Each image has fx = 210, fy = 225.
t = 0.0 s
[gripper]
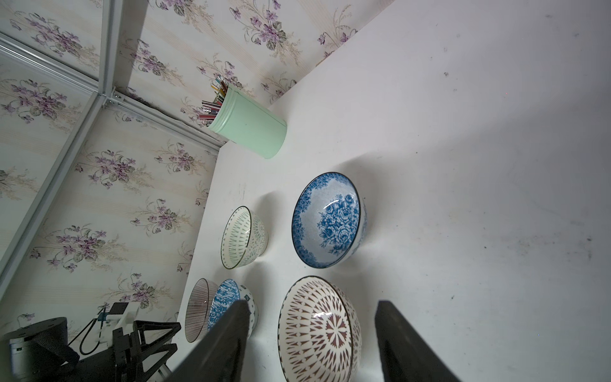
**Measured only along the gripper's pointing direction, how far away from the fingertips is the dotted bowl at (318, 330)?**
approximately 105 millimetres

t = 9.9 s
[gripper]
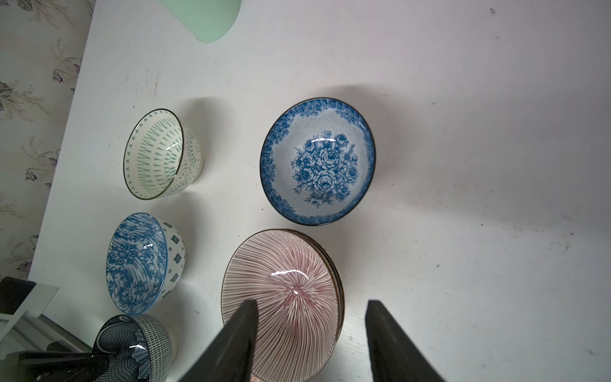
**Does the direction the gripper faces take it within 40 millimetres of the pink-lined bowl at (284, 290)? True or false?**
false

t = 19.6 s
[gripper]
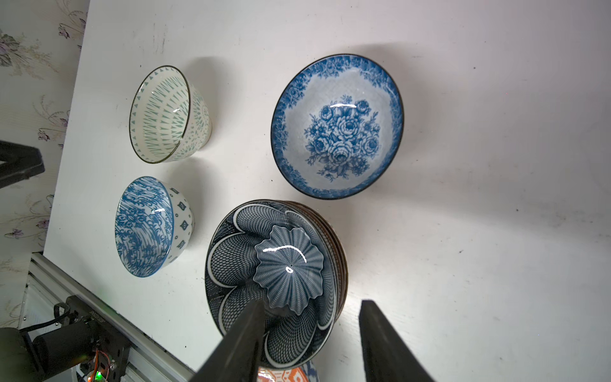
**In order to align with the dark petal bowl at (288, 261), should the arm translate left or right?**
left

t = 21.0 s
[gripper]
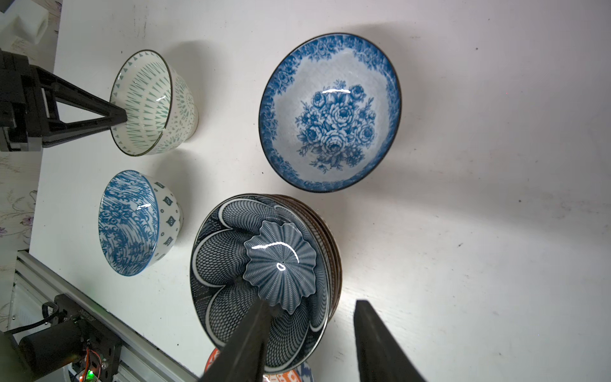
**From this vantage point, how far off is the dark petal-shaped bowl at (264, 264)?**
approximately 189 millimetres

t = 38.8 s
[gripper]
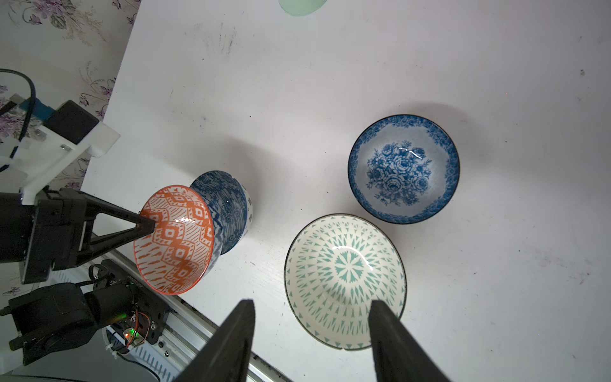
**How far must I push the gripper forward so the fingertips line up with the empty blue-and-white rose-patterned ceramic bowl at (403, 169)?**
approximately 204 millimetres

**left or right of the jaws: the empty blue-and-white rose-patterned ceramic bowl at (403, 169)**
right

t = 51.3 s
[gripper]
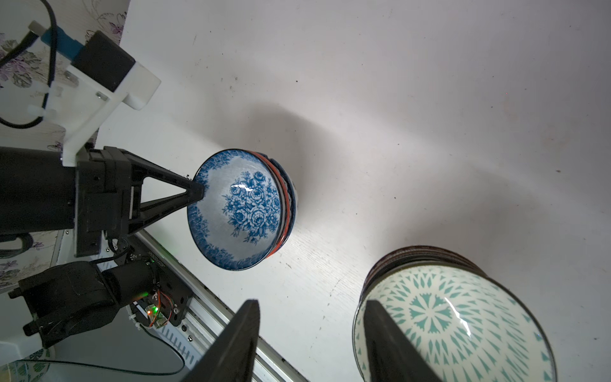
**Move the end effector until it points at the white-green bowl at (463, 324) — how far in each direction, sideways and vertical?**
128 millimetres to the right; 84 millimetres down

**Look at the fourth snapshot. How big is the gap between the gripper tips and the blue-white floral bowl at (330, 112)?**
approximately 170 millimetres

